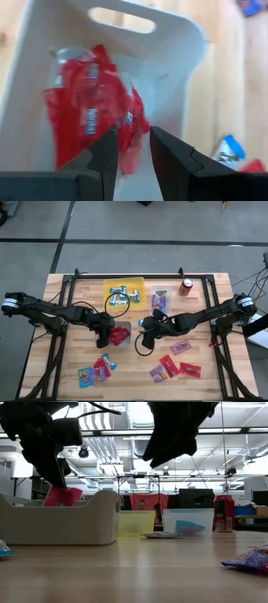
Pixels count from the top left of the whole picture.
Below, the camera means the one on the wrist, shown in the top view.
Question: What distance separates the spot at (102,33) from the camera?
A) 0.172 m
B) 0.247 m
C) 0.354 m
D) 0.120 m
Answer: A

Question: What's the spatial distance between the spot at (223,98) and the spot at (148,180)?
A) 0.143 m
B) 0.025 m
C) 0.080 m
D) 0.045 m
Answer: A

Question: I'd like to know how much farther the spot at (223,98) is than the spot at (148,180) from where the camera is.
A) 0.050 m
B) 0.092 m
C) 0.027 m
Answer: A

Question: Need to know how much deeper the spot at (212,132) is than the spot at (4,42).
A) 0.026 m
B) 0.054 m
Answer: B

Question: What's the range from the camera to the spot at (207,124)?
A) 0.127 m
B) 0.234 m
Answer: B

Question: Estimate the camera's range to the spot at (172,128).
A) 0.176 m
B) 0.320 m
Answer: A

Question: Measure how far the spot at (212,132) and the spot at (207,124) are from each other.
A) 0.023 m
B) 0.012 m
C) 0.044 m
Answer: B

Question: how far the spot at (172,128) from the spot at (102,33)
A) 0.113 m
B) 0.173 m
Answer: A

